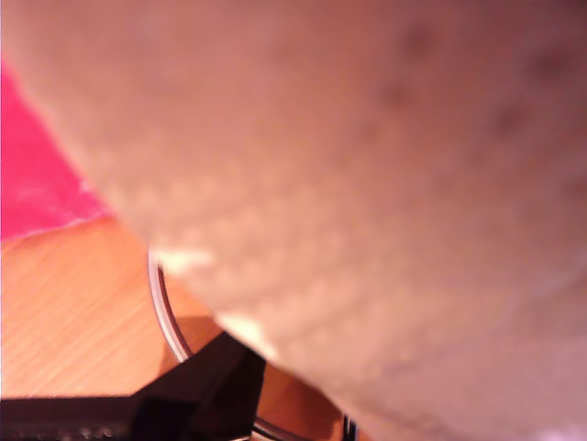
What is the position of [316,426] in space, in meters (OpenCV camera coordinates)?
(0.005, 0.062, 0.130)

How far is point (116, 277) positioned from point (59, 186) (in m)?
0.041

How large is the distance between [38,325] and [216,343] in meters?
0.075

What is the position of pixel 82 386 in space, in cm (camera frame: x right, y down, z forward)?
(-7.0, 5.1, 13.3)

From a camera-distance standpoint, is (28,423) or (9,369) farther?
(9,369)

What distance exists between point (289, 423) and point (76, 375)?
0.230 ft

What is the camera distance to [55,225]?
0.147m

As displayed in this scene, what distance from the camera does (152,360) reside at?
0.135 meters

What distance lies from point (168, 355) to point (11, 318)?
0.181 feet

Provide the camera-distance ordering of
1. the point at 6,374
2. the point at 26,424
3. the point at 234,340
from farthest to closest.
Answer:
1. the point at 6,374
2. the point at 234,340
3. the point at 26,424

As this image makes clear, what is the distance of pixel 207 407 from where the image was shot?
81mm

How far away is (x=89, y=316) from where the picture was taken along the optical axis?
0.139 metres

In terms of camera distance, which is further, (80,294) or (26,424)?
(80,294)

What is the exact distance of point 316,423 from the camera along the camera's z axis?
130 millimetres

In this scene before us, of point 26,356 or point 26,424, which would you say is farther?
point 26,356

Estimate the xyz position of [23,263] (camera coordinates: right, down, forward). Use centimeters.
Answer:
(-9.6, 1.3, 14.5)

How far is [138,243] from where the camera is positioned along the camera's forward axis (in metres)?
0.145

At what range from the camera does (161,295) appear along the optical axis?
0.461 feet

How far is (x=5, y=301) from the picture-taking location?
14.1 cm

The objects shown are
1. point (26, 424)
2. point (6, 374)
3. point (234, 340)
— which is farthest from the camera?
point (6, 374)

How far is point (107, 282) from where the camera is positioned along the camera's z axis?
14.2 centimetres

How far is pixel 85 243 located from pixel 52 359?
39 millimetres

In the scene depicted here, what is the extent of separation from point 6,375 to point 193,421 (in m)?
0.098
